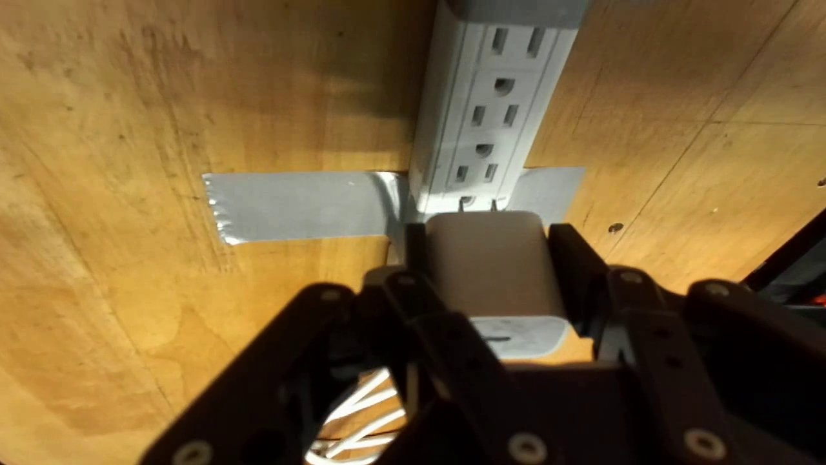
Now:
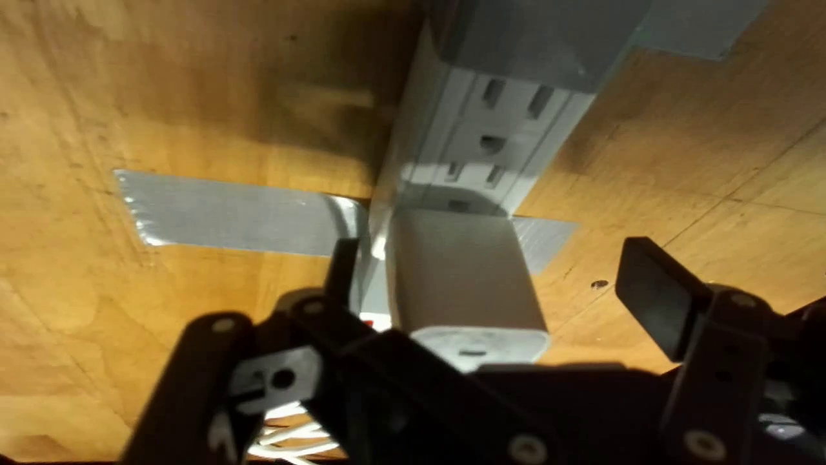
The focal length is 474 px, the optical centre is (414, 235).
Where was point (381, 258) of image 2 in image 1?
[427, 210]
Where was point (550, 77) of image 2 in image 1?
[540, 20]
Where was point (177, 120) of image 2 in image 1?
[252, 120]
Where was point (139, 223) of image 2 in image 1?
[220, 225]
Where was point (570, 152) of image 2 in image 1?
[566, 98]
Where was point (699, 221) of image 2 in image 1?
[690, 148]
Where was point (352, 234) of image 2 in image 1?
[396, 207]
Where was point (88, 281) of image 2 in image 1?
[175, 292]
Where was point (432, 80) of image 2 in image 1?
[454, 37]
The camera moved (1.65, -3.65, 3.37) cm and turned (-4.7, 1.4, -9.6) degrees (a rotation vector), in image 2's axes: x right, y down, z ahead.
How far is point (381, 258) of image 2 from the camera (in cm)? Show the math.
In image 1: (427, 210)
Lens distortion: small
With the camera's turn undone = (427, 210) rotated by (4.7, -1.4, 9.6) degrees = (423, 173)
Disparity in y = 173 - 258 = -85 px
Pixels from centre = 173 - 235 = -62 px
Depth = (focal length * move down - pixels from centre * move ahead) / disparity = (474 * (-3.65) - (-62) * 3.37) / (-85) = (-1730.1 - (-208.94)) / (-85) = -1521.16 / (-85) = 17.9 cm
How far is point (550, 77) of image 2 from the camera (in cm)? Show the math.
In image 1: (540, 20)
Lens distortion: small
With the camera's turn undone = (540, 20) rotated by (4.7, -1.4, 9.6) degrees = (571, -2)
Disparity in y = -2 - 77 = -79 px
Pixels from centre = -2 - 235 = -237 px
Depth = (focal length * move down - pixels from centre * move ahead) / disparity = (474 * (-3.65) - (-237) * 3.37) / (-79) = (-1730.1 - (-798.69)) / (-79) = -931.41 / (-79) = 11.8 cm
